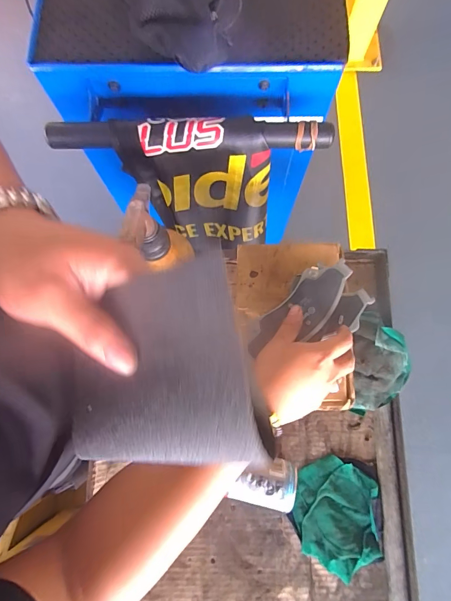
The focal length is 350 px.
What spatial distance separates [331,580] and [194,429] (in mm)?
486

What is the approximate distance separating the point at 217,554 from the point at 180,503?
0.274 m

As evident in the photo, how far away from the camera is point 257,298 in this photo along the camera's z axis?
1.706 ft

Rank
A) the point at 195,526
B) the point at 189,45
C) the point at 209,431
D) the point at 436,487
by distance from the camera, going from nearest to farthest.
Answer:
the point at 209,431 < the point at 195,526 < the point at 189,45 < the point at 436,487

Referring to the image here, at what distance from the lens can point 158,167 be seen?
1.851 ft

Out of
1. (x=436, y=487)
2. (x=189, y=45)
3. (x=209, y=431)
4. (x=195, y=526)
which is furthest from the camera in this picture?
(x=436, y=487)

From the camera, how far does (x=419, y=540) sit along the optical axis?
1.214 metres

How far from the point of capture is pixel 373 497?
50.3cm

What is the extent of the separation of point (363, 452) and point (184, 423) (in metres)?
0.449

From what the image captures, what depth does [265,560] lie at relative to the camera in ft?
1.661

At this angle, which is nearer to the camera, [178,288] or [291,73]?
[178,288]

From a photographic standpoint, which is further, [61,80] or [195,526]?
[61,80]

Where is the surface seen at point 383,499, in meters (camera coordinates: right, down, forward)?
(0.223, 0.282, 0.498)

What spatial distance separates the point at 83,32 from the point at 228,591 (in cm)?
84.5

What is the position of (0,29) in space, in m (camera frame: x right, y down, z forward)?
(-1.117, -1.347, 1.752)

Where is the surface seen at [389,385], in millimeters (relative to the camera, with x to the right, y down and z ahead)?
(243, 127, 524)

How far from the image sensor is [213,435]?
0.587ft

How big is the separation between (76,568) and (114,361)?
20.2 centimetres

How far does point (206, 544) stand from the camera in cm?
51.1

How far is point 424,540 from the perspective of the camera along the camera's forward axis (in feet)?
3.987

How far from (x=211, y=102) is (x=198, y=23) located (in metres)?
0.117

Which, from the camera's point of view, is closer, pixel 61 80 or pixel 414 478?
pixel 61 80

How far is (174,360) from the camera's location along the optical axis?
192 mm
